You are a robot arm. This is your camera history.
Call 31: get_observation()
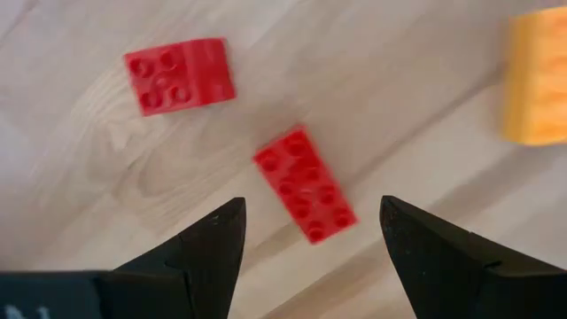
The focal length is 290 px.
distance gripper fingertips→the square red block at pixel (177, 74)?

I'd put it at 9.4 cm.

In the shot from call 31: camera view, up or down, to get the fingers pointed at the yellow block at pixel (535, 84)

Camera frame says up.

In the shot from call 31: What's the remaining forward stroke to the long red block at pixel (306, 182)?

4.8 cm.

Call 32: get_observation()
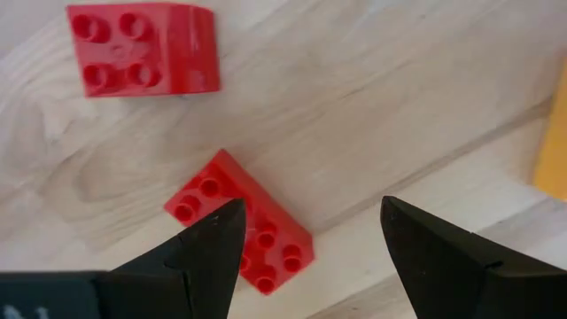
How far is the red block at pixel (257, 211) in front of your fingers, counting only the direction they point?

Roughly 1.3 cm ahead of the tips.

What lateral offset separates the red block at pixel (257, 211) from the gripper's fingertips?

It comes to 2.2 cm to the left.

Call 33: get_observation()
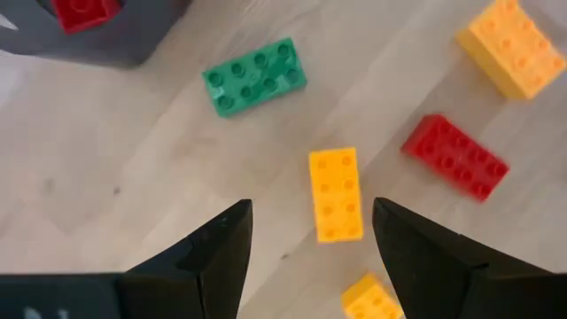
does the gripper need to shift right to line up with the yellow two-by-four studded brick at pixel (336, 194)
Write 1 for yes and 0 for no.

1

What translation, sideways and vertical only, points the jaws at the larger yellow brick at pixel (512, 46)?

Adjust 13.4 cm to the right and 6.3 cm up.

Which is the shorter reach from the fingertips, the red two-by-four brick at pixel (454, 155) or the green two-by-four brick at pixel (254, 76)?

Closest is the green two-by-four brick.

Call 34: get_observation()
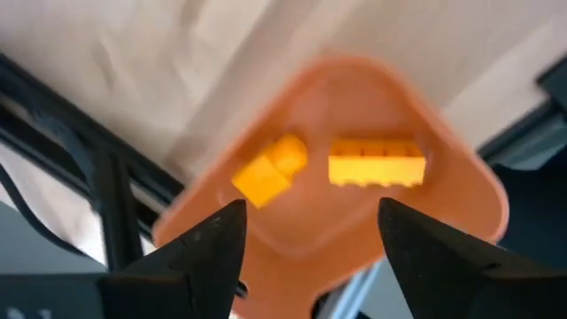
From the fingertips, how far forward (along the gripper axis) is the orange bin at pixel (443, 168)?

It's 9.1 cm.

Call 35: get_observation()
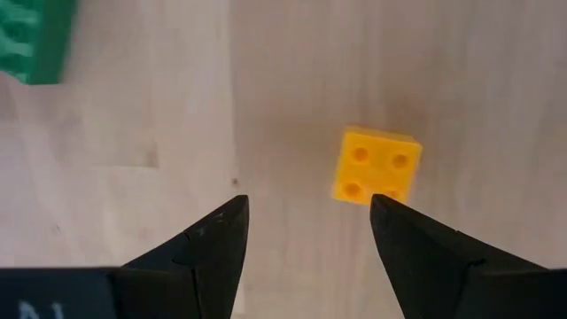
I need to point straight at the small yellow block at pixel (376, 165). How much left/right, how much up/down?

Roughly 2.7 cm to the right and 1.3 cm up.

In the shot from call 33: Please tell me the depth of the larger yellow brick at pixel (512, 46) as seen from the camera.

It's about 18.1 cm away.

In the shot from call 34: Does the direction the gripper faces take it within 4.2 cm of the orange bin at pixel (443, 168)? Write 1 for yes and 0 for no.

0

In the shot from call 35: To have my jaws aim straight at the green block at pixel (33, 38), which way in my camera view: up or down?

Up, in the camera frame.

